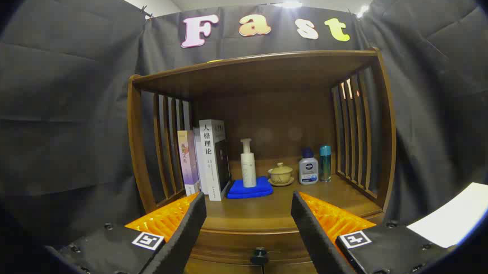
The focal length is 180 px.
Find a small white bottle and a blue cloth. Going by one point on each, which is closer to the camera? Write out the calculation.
Small white bottle: at (245, 157), depth ~ 56.2 cm
Blue cloth: at (240, 192), depth ~ 49.5 cm
Compare the depths: 49.5 < 56.2
Answer: blue cloth
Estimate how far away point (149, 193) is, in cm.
36.3
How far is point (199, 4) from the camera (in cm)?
207.5
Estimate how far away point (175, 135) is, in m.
0.536
